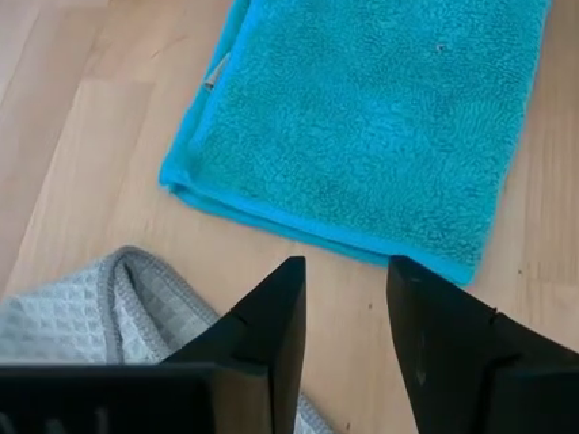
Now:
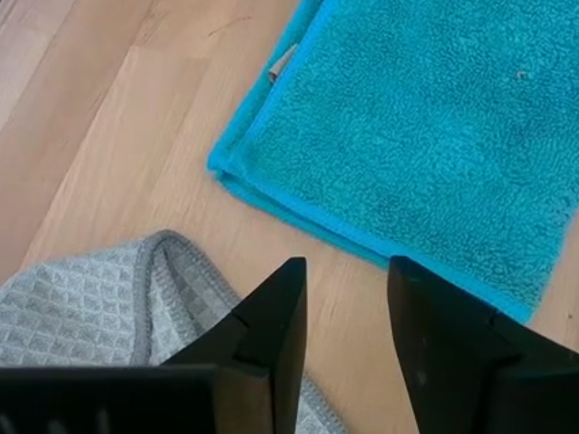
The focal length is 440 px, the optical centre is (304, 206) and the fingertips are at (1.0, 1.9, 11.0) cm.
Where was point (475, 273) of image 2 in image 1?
[412, 242]
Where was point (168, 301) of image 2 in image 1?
[132, 312]
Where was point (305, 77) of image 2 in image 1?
[239, 83]
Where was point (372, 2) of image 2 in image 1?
[293, 2]
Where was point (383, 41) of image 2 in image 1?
[308, 37]
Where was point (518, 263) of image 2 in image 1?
[452, 226]
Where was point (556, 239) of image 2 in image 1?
[488, 198]
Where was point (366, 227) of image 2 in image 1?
[310, 214]
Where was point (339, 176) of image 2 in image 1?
[279, 171]
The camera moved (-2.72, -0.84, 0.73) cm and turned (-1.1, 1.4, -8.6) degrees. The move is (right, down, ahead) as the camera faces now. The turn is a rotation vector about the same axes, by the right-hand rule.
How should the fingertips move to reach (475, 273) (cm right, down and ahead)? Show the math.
In image 1: (412, 242)
Lens distortion: small
Without the rotation = (412, 242) rotated by (1.1, -1.4, 8.6) degrees = (395, 248)
Disparity in x = 395 - 475 = -80 px
Pixels from centre = 395 - 304 = 91 px
Depth = (focal length × move right - pixels from centre × move ahead) / disparity = (440 × (-2.72) - 91 × 0.73) / (-80) = (-1196.8 - 66.43) / (-80) = -1263.23 / (-80) = 15.8 cm
Right of the camera = (x - centre x) × depth / focal length = (475 - 304) × 15.8 / 440 = 6.1 cm
Down from the camera = (y - centre y) × depth / focal length = (273 - 206) × 15.8 / 440 = 2.4 cm
From the fingertips = (right, down, depth) - fingertips = (6.1, 2.4, 15.8) - (1.0, 1.9, 11.0) = (5.1, 0.5, 4.8) cm
Between the fingers? no
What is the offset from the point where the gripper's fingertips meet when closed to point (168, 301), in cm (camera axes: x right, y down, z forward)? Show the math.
In image 1: (132, 312)
Lens distortion: small
Without the rotation = (132, 312) rotated by (1.1, -1.4, 8.6) degrees = (107, 276)
Disparity in x = 107 - 168 = -61 px
Pixels from centre = 107 - 304 = -197 px
Depth = (focal length × move right - pixels from centre × move ahead) / disparity = (440 × (-2.72) - (-197) × 0.73) / (-61) = (-1196.8 - (-143.81)) / (-61) = -1052.99 / (-61) = 17.3 cm
Right of the camera = (x - centre x) × depth / focal length = (168 - 304) × 17.3 / 440 = -5.3 cm
Down from the camera = (y - centre y) × depth / focal length = (301 - 206) × 17.3 / 440 = 3.7 cm
From the fingertips = (right, down, depth) - fingertips = (-5.3, 3.7, 17.3) - (1.0, 1.9, 11.0) = (-6.3, 1.8, 6.3) cm
Between the fingers? no
